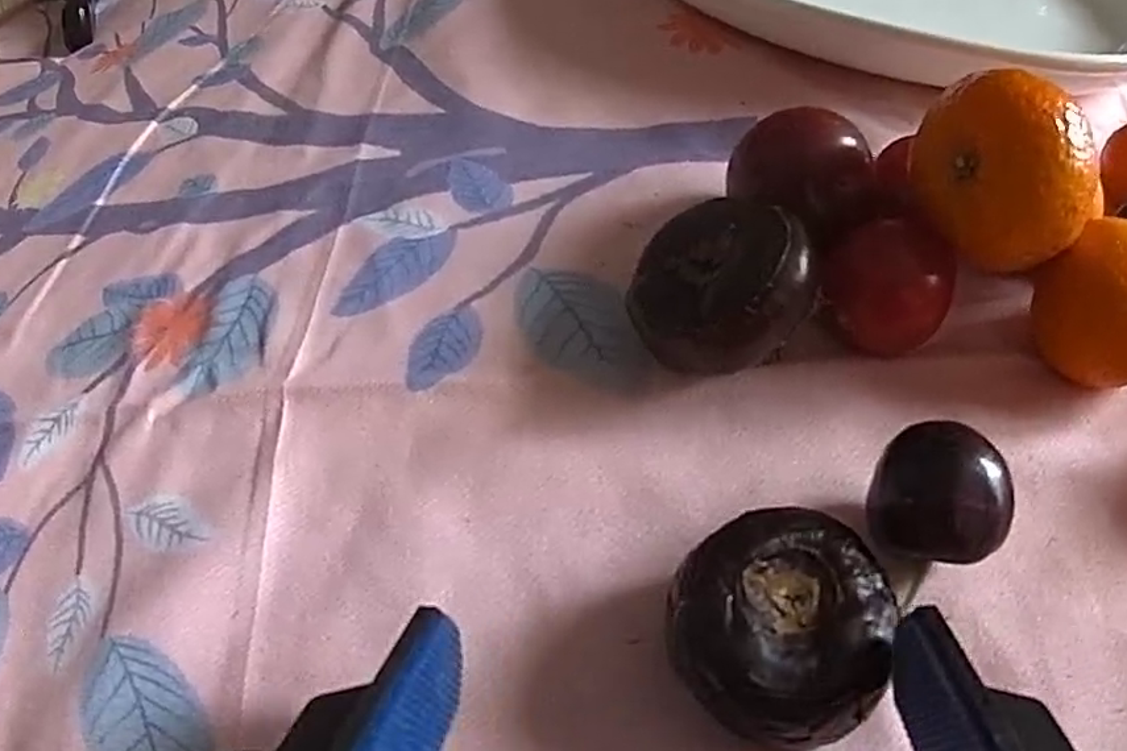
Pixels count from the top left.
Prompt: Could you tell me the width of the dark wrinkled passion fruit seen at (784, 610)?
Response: 3.8 centimetres

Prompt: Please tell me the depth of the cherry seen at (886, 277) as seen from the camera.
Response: 17.1 centimetres

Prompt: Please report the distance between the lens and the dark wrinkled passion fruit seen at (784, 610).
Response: 12.0 centimetres

